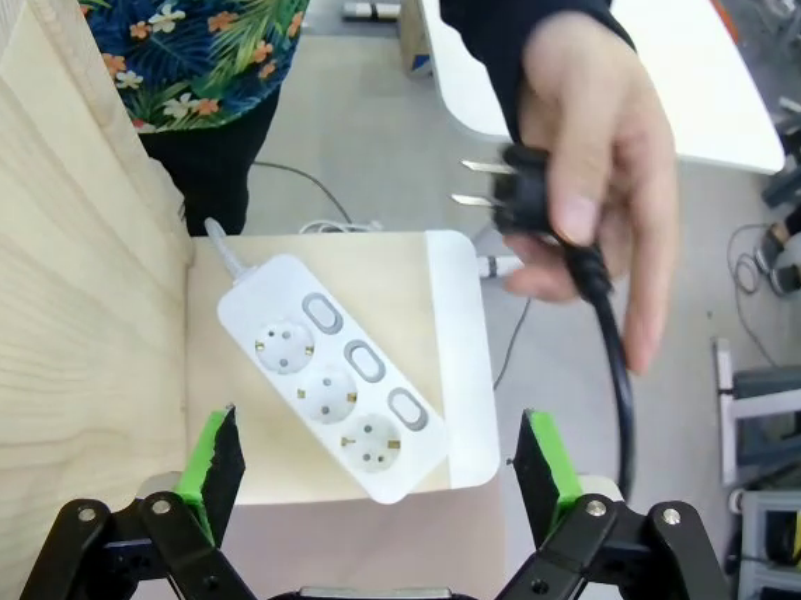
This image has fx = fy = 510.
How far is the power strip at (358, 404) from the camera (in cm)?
33.4
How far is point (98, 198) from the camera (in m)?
0.186
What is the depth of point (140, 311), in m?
0.246
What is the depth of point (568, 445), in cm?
133.2
